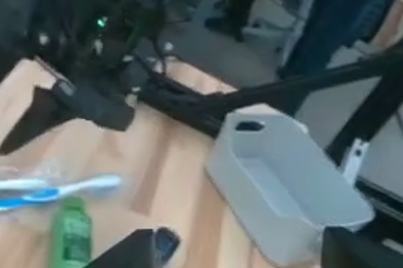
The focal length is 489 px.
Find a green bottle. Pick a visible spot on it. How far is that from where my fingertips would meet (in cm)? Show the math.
Where the fingertips would meet: pixel (245, 240), depth ≈ 11.0 cm
Green bottle: pixel (71, 234), depth ≈ 44.5 cm
Forward = object depth − fingertip depth = 44.5 − 11.0 = 33.5 cm
Right of the fingertips ≈ -12.8 cm
Down from the fingertips ≈ 5.3 cm
Distance = √(forward² + right² + down²) = √(33.5² + (-12.8)² + 5.3²) = 36.3 cm
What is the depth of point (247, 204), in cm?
60.0
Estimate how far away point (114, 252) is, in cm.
9.1
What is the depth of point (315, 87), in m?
0.67
